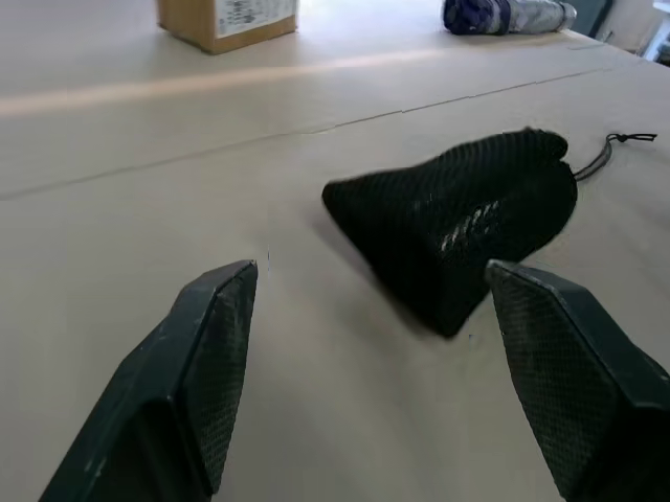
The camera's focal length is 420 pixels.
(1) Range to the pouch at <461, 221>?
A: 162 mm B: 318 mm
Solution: A
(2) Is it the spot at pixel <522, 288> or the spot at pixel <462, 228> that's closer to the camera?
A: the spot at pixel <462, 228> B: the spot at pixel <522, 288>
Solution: B
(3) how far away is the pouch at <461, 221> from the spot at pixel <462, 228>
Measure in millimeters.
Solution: 3 mm
